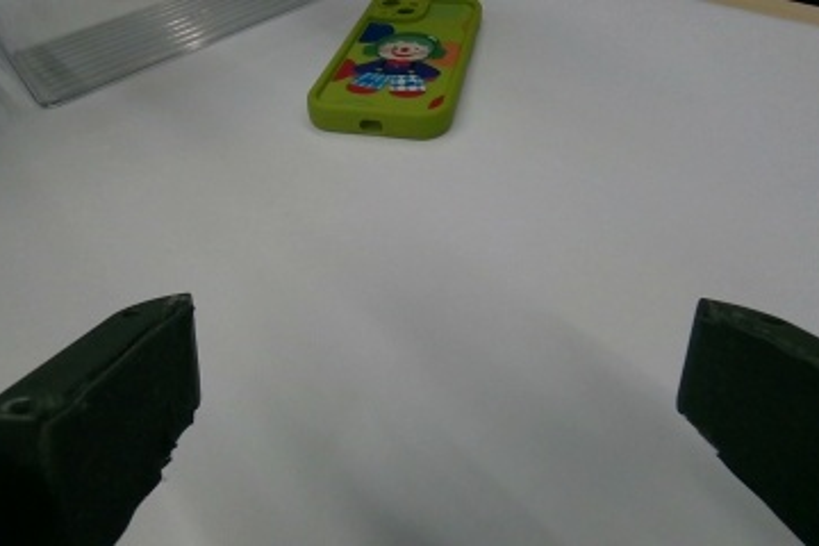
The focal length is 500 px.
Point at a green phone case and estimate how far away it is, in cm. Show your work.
Pixel: (396, 71)
Endpoints: (326, 69), (465, 69)
Apparent span = 465 - 326 = 139 px
Real span ~ 7.6 cm
Distance from the camera = focal length * real span / apparent span = 500 * 7.6 / 139 = 27.3 cm
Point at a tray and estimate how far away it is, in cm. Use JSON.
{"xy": [121, 39], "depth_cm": 34.5}
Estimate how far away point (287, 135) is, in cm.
25.8
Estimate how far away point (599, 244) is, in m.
0.194
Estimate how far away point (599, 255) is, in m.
0.190
